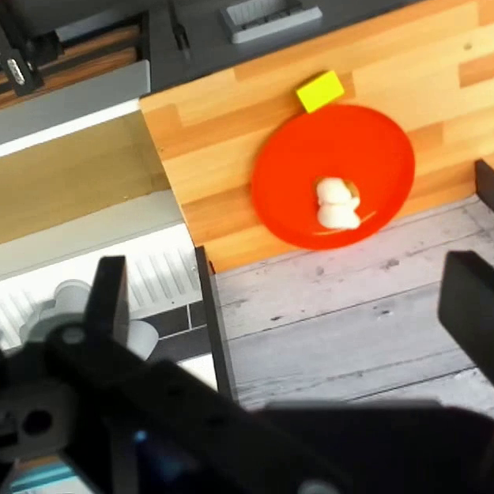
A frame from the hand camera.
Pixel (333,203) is 37 mm above the countertop.
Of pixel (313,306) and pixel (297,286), pixel (297,286) is lower.
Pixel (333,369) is 189 mm above the countertop.
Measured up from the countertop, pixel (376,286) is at 99 mm.
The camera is 590 mm above the countertop.
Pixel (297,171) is 16 mm above the countertop.
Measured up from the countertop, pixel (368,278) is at 85 mm.
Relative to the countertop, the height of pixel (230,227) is 0 mm.
